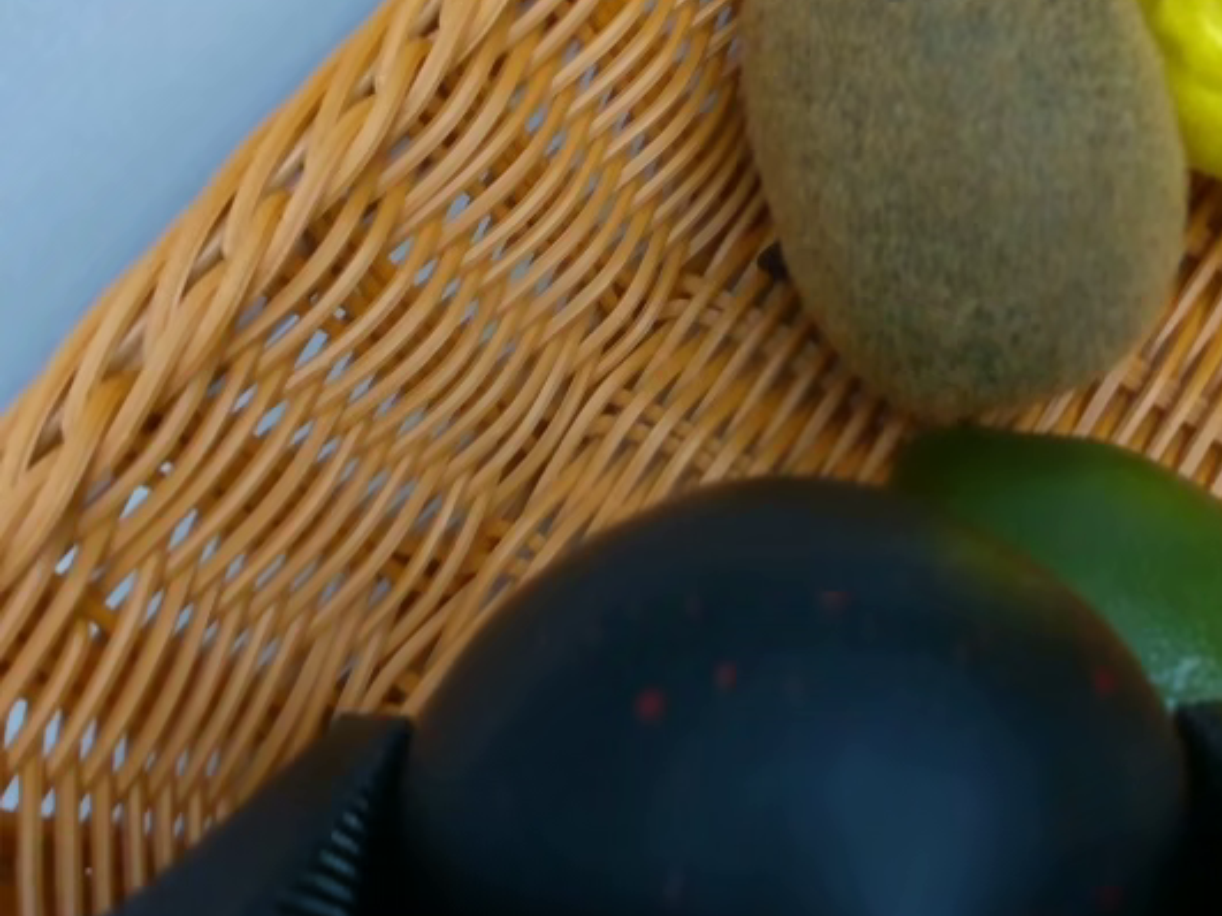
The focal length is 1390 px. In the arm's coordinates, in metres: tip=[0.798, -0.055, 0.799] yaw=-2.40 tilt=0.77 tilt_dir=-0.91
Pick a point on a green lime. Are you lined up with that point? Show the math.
Green lime: at (1197, 592)
Going straight down, the gripper lands at: (786, 755)
Error right in the picture ≈ 0.043 m
Error up in the picture ≈ 0.017 m
Picture right, in the arm's axes = (cos(yaw), sin(yaw)) = (cos(-2.40), sin(-2.40)) = (-0.737, -0.675)
Picture up, in the arm's axes = (-sin(yaw), cos(yaw)) = (0.675, -0.737)
Move = error right * picture right + error up * picture up = 0.043 * (-0.737, -0.675) + 0.017 * (0.675, -0.737) = (-0.020, -0.042) m
Target = tip + move = (0.798, -0.055) + (-0.020, -0.042) = (0.778, -0.097) m
Length of the move = sqrt((-0.020)^2 + (-0.042)^2) = 0.047 m
Lined up (within 0.02 m)? 0.047 >= 0.02, so no
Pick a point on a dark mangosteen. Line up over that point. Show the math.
Dark mangosteen: at (795, 719)
Going straight down, the gripper lands at: (786, 755)
Error right in the picture ≈ -0.004 m
Error up in the picture ≈ -0.003 m
Picture right, in the arm's axes = (cos(yaw), sin(yaw)) = (cos(-2.40), sin(-2.40)) = (-0.737, -0.675)
Picture up, in the arm's axes = (-sin(yaw), cos(yaw)) = (0.675, -0.737)
Move = error right * picture right + error up * picture up = -0.004 * (-0.737, -0.675) + (-0.003) * (0.675, -0.737) = (0.001, 0.005) m
Target = tip + move = (0.798, -0.055) + (0.001, 0.005) = (0.799, -0.050) m
Length of the move = sqrt(0.001^2 + 0.005^2) = 0.005 m
Lined up before the move (within 0.02 m)? 0.005 < 0.02, so yes
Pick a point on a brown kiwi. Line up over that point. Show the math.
Brown kiwi: at (965, 118)
Going straight down, the gripper lands at: (786, 755)
Error right in the picture ≈ 0.024 m
Error up in the picture ≈ 0.075 m
Picture right, in the arm's axes = (cos(yaw), sin(yaw)) = (cos(-2.40), sin(-2.40)) = (-0.737, -0.675)
Picture up, in the arm's axes = (-sin(yaw), cos(yaw)) = (0.675, -0.737)
Move = error right * picture right + error up * picture up = 0.024 * (-0.737, -0.675) + 0.075 * (0.675, -0.737) = (0.033, -0.071) m
Target = tip + move = (0.798, -0.055) + (0.033, -0.071) = (0.831, -0.126) m
Length of the move = sqrt(0.033^2 + (-0.071)^2) = 0.078 m
Lined up before the move (within 0.02 m)? 0.078 >= 0.02, so no
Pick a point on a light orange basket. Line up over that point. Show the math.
Light orange basket: at (348, 433)
Going straight down, the gripper lands at: (786, 755)
Error right in the picture ≈ -0.052 m
Error up in the picture ≈ 0.047 m
Picture right, in the arm's axes = (cos(yaw), sin(yaw)) = (cos(-2.40), sin(-2.40)) = (-0.737, -0.675)
Picture up, in the arm's axes = (-sin(yaw), cos(yaw)) = (0.675, -0.737)
Move = error right * picture right + error up * picture up = -0.052 * (-0.737, -0.675) + 0.047 * (0.675, -0.737) = (0.070, 0.000) m
Target = tip + move = (0.798, -0.055) + (0.070, 0.000) = (0.868, -0.055) m
Length of the move = sqrt(0.070^2 + 0.000^2) = 0.070 m
Lined up before the move (within 0.02 m)? 0.070 >= 0.02, so no
